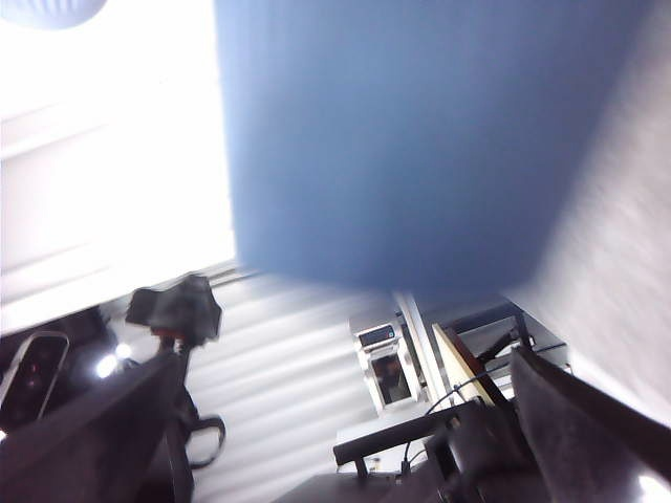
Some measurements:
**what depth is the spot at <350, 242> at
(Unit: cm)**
23.8cm.

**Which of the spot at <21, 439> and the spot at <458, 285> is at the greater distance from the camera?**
I'd go with the spot at <458, 285>.

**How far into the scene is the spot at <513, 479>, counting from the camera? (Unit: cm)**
The spot at <513, 479> sits about 39.5cm away.

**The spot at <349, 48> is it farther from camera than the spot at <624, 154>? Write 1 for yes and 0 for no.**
0

